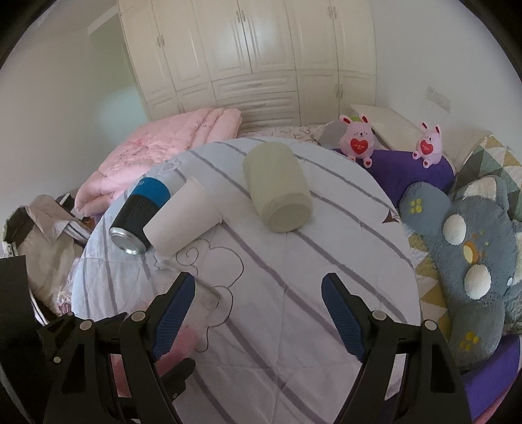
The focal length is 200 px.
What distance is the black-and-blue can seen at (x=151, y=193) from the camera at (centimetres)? That's 26.6 cm.
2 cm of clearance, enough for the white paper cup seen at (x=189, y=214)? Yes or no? No
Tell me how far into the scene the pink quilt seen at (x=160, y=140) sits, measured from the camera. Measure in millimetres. The depth is 1017 mm.
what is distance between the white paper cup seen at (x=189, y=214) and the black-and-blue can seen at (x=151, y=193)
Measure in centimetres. About 9.5 cm apart.
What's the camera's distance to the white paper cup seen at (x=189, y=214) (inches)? The white paper cup seen at (x=189, y=214) sits about 8.8 in away.
